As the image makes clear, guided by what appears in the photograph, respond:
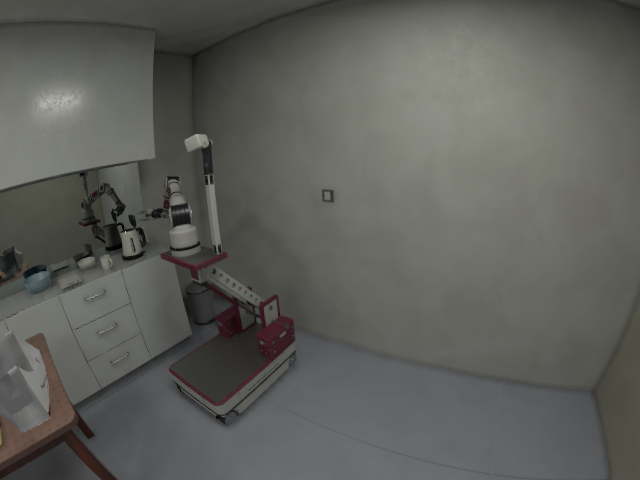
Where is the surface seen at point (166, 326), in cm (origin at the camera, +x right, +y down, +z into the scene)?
(-122.8, 69.2, 198.1)

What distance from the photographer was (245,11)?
1529 millimetres

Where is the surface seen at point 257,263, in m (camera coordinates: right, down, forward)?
(-0.551, 0.207, 2.464)

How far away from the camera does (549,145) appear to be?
1.124 metres

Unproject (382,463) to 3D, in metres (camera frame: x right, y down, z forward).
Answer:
(0.331, 1.184, 1.160)

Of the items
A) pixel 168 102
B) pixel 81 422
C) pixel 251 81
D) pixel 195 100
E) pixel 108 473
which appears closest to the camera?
pixel 108 473

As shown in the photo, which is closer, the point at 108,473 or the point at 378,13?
the point at 108,473

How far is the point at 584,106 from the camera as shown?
937mm

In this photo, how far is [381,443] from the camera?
1290mm

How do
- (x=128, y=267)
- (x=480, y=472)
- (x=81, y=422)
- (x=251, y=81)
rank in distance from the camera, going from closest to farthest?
1. (x=480, y=472)
2. (x=81, y=422)
3. (x=128, y=267)
4. (x=251, y=81)

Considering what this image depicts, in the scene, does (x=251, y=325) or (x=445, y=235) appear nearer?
(x=445, y=235)

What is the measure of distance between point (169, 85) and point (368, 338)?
280.5 cm

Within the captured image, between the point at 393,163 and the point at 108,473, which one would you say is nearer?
the point at 108,473

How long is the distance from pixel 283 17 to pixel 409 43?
99.7 cm

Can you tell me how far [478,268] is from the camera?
60.15 inches

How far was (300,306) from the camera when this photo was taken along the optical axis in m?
2.346

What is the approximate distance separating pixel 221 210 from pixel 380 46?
191.1 cm

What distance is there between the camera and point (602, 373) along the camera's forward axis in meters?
1.142

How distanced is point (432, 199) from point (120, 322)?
223.4cm

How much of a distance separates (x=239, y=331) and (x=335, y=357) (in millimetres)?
757

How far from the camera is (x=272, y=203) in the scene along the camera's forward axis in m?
2.187

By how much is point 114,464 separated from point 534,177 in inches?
113.47

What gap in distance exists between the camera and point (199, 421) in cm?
142.2
